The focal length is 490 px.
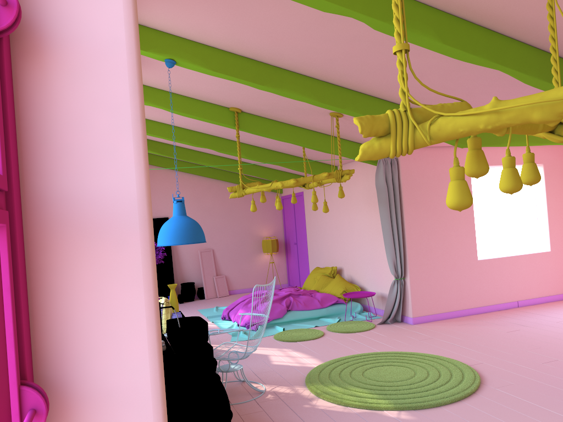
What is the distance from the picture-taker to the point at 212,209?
1309 centimetres

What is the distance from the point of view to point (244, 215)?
13.4 metres

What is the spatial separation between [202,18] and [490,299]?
676 cm

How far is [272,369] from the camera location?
243 inches

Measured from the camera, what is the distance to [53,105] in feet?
2.59

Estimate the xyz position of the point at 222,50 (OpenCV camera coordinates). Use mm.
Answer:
(-655, -1838, 5401)

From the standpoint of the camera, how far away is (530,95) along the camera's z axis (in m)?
1.70

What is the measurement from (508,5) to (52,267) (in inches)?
157

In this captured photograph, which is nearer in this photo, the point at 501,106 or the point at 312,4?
the point at 501,106

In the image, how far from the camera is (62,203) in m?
0.79

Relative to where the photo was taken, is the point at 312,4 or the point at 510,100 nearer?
the point at 510,100

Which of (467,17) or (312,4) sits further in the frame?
(467,17)

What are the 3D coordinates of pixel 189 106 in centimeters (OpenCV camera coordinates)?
(-138, -165, 728)

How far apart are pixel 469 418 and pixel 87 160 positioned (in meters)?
4.42

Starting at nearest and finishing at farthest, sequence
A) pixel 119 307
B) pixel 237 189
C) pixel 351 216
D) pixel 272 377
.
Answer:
pixel 119 307 → pixel 272 377 → pixel 237 189 → pixel 351 216

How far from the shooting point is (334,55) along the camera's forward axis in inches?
199

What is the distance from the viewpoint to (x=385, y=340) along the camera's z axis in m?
7.13

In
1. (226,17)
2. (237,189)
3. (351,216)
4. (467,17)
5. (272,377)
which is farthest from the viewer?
(351,216)

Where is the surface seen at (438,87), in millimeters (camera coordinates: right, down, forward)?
(1739, -1436, 5403)

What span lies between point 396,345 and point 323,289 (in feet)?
10.4

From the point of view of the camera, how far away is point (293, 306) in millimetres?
8992

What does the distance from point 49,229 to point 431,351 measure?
6.36 meters

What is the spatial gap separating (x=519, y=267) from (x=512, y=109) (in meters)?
8.00
